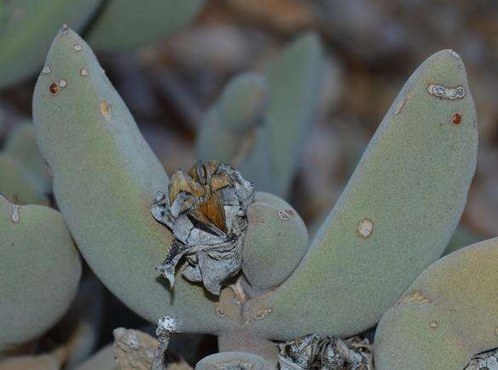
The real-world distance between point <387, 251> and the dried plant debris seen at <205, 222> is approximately one inch.
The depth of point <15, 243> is seven inches.
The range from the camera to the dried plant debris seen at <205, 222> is six inches.
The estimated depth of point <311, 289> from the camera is six inches.
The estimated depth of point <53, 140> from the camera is seven inches.
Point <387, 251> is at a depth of six inches.
